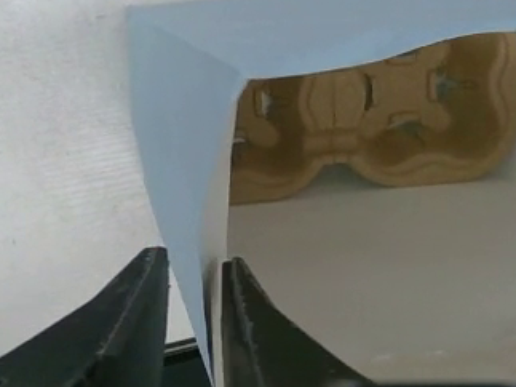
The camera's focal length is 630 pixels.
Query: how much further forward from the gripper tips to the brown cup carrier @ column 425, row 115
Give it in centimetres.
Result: The brown cup carrier @ column 425, row 115 is 17.7 cm ahead.
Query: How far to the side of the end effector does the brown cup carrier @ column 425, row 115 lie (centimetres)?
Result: Roughly 12.1 cm to the right.
